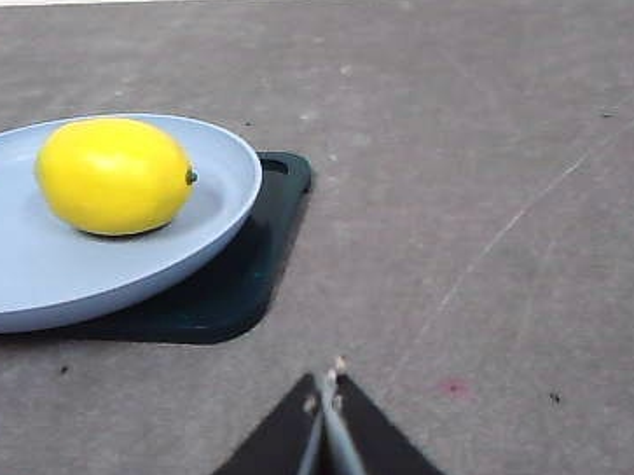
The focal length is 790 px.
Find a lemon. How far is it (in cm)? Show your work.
Pixel: (114, 175)
Endpoints: (37, 176), (194, 176)
Apparent size = 194 - 37 = 157 px
Physical size ≈ 7.4 cm
Distance = focal length × physical size / apparent size = 790 × 7.4 / 157 = 37.2 cm
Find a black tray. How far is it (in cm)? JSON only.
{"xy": [219, 301], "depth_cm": 35.0}
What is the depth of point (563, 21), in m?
0.65
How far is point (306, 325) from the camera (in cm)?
34.3
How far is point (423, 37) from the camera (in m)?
0.64
